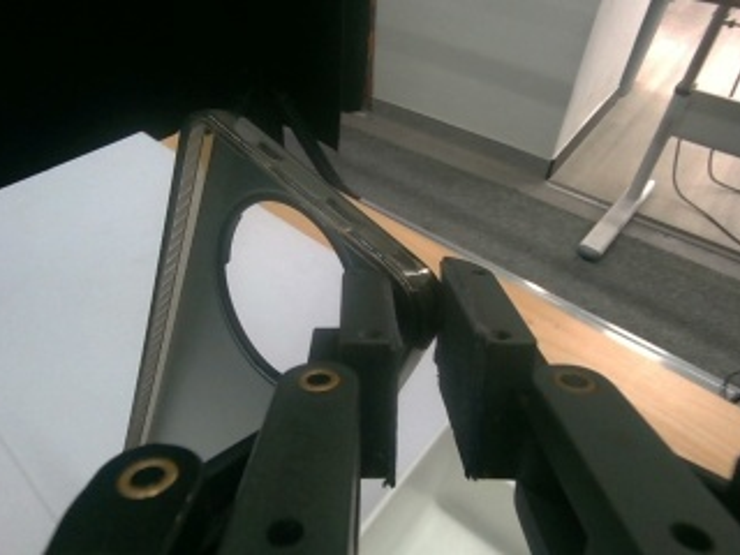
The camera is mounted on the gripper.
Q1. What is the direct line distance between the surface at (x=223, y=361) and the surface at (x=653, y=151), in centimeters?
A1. I'd say 170.2 centimeters.

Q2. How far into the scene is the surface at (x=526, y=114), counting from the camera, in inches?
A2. About 65.5 inches.

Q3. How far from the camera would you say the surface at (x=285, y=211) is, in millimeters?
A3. 565 millimeters, roughly.

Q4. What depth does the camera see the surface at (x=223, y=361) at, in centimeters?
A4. Estimated at 15.3 centimeters.

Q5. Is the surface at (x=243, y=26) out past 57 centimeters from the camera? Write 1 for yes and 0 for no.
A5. 1

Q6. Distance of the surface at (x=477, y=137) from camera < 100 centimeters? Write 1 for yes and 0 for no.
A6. 0

